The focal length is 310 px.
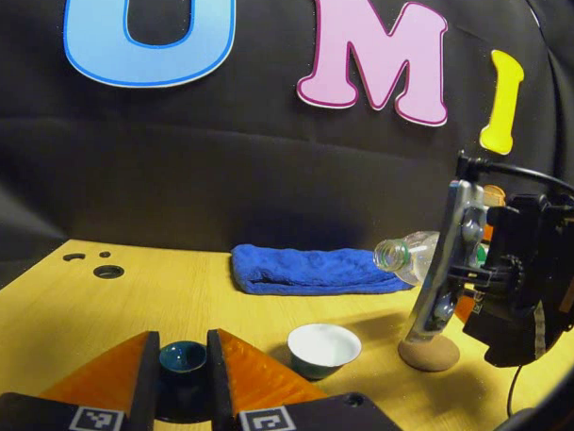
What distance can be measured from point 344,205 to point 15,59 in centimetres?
70.5

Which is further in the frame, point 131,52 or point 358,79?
point 358,79

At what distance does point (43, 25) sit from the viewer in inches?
11.27

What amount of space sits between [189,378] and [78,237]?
596 millimetres

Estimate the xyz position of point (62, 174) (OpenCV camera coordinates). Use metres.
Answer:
(-0.407, -0.083, 0.448)

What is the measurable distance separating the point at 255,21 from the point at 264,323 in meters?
0.53

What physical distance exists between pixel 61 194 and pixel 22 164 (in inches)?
4.26

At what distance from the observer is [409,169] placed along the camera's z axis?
0.62 metres

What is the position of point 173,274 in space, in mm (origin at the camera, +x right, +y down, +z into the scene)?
(-195, 123, 507)

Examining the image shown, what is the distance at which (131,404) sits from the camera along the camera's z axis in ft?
0.23

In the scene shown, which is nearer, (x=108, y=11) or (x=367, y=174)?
(x=108, y=11)

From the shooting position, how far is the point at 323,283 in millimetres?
529

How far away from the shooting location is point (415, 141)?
0.59 m

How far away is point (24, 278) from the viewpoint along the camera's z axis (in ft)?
1.13

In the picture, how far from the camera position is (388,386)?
282mm

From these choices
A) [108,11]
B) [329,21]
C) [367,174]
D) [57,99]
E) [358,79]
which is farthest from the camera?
[367,174]

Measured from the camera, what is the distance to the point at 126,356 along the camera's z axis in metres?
0.10

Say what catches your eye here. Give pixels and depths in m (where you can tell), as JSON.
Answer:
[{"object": "small dark glossy teacup lid", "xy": [183, 357], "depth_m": 0.118}, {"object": "bottle", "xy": [407, 256]}, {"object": "white ceramic teacup", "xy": [322, 347], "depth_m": 0.309}]
